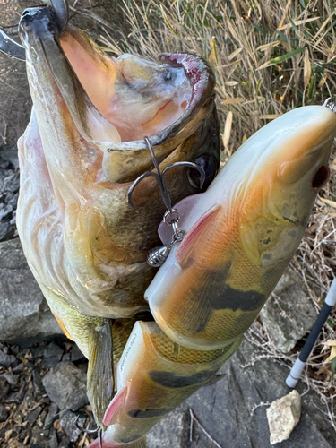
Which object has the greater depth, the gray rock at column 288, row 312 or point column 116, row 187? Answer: The gray rock at column 288, row 312.
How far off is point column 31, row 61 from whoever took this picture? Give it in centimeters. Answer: 33.9 cm.
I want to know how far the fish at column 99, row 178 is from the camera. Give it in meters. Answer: 0.348 m.
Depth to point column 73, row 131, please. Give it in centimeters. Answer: 34.3 cm.
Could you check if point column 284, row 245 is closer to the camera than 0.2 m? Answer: No.
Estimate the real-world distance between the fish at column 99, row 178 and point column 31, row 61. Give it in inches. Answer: 3.0 in.
